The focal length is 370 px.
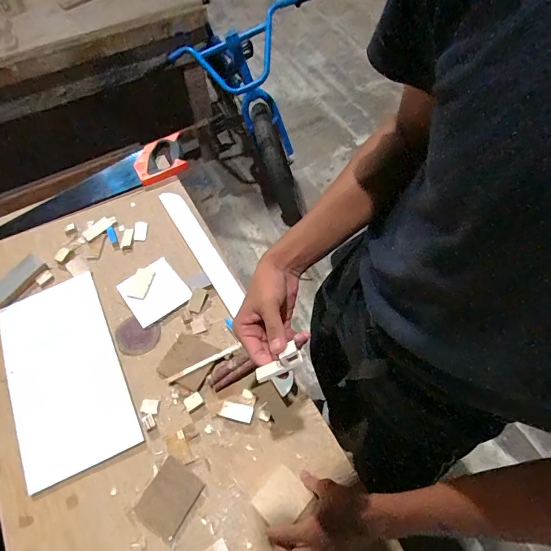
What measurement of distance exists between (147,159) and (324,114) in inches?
56.13

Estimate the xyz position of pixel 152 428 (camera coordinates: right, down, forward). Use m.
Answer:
(-0.207, 0.257, 0.618)

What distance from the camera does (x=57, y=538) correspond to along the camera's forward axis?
54.7cm

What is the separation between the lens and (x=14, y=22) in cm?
139.1

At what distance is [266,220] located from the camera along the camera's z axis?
1.802 meters

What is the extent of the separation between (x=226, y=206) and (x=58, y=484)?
142.8 centimetres

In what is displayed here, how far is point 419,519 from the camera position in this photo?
0.461 m

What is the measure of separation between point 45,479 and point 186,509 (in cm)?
23.4

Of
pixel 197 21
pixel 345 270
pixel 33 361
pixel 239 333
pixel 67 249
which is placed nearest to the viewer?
pixel 239 333

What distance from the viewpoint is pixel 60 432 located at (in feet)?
2.022

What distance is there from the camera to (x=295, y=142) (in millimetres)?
2038

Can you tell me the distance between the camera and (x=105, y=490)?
58.0cm

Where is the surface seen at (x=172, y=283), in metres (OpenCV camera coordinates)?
(-0.206, 0.016, 0.738)

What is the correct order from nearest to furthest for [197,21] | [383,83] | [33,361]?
[33,361] < [197,21] < [383,83]

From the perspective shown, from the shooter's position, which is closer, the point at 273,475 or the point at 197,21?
the point at 273,475

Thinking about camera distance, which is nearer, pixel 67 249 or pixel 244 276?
pixel 67 249

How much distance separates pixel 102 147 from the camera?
1.829 metres

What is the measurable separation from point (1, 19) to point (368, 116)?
159.4 cm

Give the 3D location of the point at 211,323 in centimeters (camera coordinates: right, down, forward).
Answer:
(-12.4, 9.2, 71.1)

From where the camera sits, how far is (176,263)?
0.770 meters

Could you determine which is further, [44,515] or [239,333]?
[44,515]

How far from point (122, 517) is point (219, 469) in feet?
0.530
